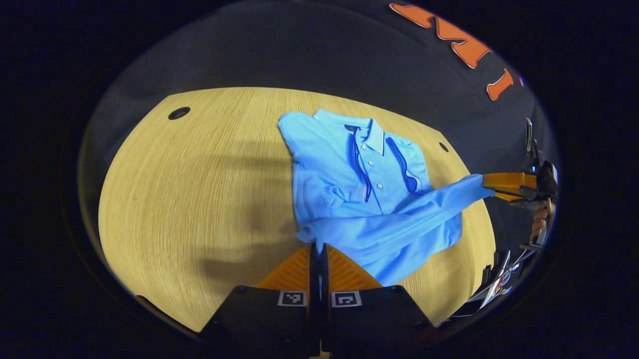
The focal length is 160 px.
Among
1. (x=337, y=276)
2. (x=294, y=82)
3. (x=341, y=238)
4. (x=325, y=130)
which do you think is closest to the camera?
(x=337, y=276)

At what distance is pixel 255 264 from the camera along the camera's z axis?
0.14 metres

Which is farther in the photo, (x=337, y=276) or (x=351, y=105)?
(x=351, y=105)

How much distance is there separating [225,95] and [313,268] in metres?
0.44

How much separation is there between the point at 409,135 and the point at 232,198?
1.581ft

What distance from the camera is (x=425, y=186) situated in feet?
0.90

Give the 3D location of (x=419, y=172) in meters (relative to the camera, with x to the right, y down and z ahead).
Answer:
(0.214, -0.026, 0.293)

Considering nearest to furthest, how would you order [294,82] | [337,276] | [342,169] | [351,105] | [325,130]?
1. [337,276]
2. [342,169]
3. [325,130]
4. [294,82]
5. [351,105]

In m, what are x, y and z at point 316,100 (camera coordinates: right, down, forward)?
(-0.007, -0.245, 0.367)

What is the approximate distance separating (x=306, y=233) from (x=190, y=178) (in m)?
0.18

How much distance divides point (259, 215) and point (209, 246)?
76 mm

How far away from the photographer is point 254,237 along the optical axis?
0.520 ft

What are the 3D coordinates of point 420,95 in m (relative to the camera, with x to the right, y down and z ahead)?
(0.338, -0.330, 0.373)

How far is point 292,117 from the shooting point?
274 millimetres

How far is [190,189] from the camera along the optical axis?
16.3 cm

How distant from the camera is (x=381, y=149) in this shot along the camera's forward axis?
1.006 ft

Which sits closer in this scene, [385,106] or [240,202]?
[240,202]

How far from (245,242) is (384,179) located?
0.24 meters

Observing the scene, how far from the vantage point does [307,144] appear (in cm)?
25.0

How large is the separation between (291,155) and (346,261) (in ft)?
0.61

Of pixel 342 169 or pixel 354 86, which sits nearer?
pixel 342 169

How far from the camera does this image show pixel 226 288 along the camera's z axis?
11.3cm

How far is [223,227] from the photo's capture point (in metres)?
0.15
